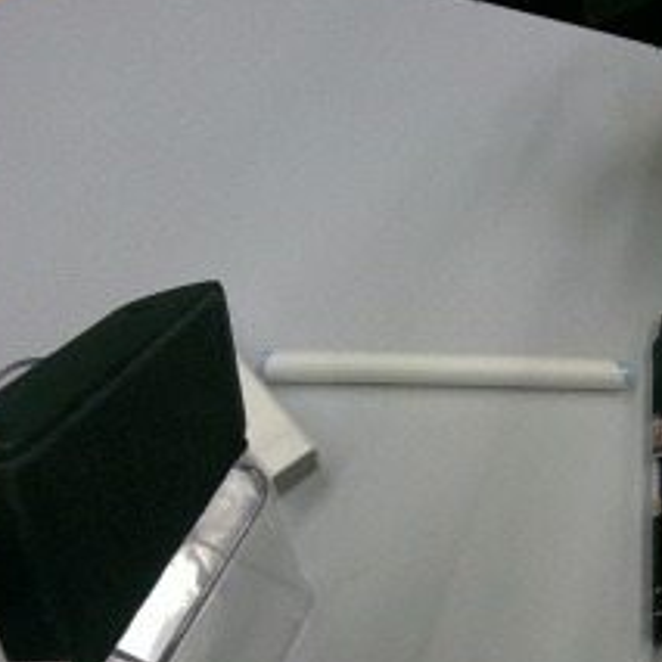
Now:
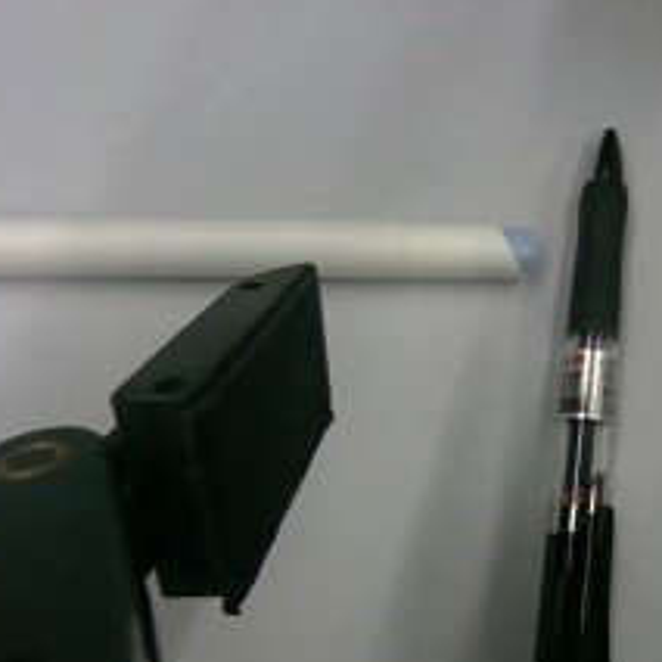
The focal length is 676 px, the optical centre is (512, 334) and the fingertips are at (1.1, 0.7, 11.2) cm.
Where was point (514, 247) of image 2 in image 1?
[622, 370]
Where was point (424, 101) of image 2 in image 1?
[562, 299]
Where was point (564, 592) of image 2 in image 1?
out of view
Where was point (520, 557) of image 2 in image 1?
[636, 534]
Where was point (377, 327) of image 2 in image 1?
[548, 414]
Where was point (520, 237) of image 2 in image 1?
[624, 365]
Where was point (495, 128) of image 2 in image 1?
[602, 313]
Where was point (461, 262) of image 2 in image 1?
[594, 378]
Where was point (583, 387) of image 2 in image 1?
out of view
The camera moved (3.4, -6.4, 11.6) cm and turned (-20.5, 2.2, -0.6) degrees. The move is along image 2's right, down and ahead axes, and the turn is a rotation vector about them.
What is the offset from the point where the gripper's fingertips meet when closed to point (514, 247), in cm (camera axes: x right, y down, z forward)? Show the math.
In image 1: (622, 370)
Lens distortion: small
Without the rotation = (622, 370) rotated by (20.5, -2.2, 0.6) degrees = (601, 123)
Disparity in y = 123 − 247 = -124 px
Pixels from centre = 123 − 334 = -211 px
Depth = (focal length × move down − pixels from centre × move ahead) / disparity = (676 × (-6.4) − (-211) × 11.6) / (-124) = (-4326.4 − (-2447.6)) / (-124) = -1878.8 / (-124) = 15.2 cm
Right of the camera = (x − centre x) × depth / focal length = (514 − 512) × 15.2 / 676 = 0.0 cm
Down from the camera = (y − centre y) × depth / focal length = (247 − 334) × 15.2 / 676 = -2.0 cm
Offset = (right, down, depth) − fingertips = (0.0, -2.0, 15.2) − (1.1, 0.7, 11.2) = (-1.1, -2.7, 4.0) cm
Between the fingers? no
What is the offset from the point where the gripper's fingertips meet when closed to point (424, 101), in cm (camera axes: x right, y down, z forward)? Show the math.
In image 1: (562, 299)
Lens distortion: small
Without the rotation = (562, 299) rotated by (20.5, -2.2, 0.6) degrees = (541, 41)
Disparity in x = 541 − 424 = 117 px
Pixels from centre = 541 − 512 = 29 px
Depth = (focal length × move right − pixels from centre × move ahead) / disparity = (676 × 3.4 − 29 × 11.6) / 117 = (2298.4 − 336.4) / 117 = 1962 / 117 = 16.8 cm
Right of the camera = (x − centre x) × depth / focal length = (424 − 512) × 16.8 / 676 = -2.2 cm
Down from the camera = (y − centre y) × depth / focal length = (101 − 334) × 16.8 / 676 = -5.8 cm
Offset = (right, down, depth) − fingertips = (-2.2, -5.8, 16.8) − (1.1, 0.7, 11.2) = (-3.3, -6.5, 5.6) cm
Between the fingers? no
